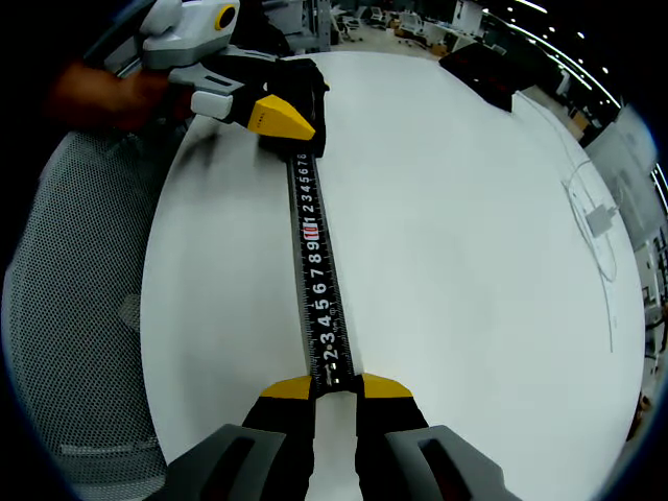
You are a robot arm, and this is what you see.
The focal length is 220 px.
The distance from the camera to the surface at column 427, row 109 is 0.224 m.
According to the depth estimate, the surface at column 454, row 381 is 0.122 m from the camera.
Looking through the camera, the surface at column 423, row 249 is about 0.155 m away.
